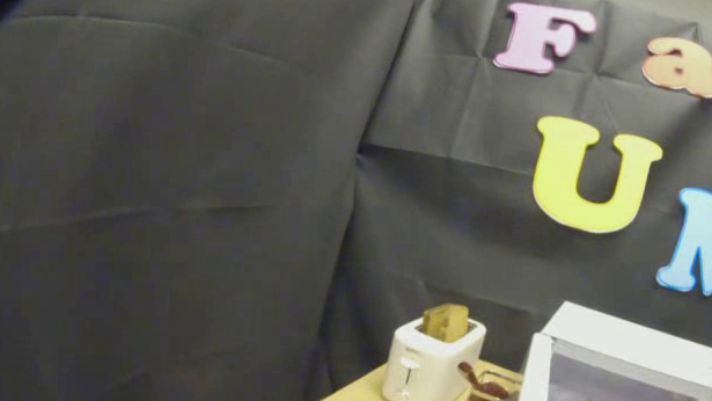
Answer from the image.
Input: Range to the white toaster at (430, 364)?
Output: 57.3 cm
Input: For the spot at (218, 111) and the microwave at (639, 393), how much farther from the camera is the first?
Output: 32.1 cm
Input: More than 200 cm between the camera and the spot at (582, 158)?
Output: no
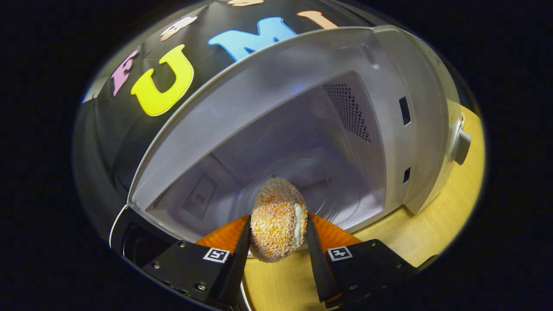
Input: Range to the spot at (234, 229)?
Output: 10.5 cm
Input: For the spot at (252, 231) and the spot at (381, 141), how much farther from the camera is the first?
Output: 3.0 cm
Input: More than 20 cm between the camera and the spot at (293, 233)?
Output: no
